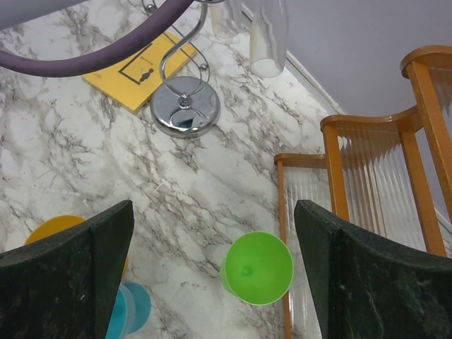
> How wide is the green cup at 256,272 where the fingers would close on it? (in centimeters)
8.2
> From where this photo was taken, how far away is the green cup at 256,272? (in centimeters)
40.8
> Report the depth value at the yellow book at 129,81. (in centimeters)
59.6
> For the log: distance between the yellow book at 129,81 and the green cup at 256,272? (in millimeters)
465
